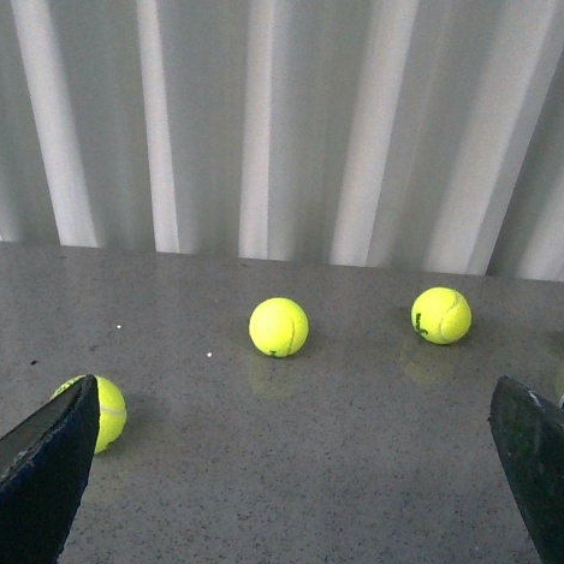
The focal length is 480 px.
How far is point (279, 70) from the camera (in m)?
0.610
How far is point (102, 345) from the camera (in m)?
0.561
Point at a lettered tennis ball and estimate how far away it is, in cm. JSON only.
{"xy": [441, 313], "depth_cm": 56.9}
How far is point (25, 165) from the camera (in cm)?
74.0
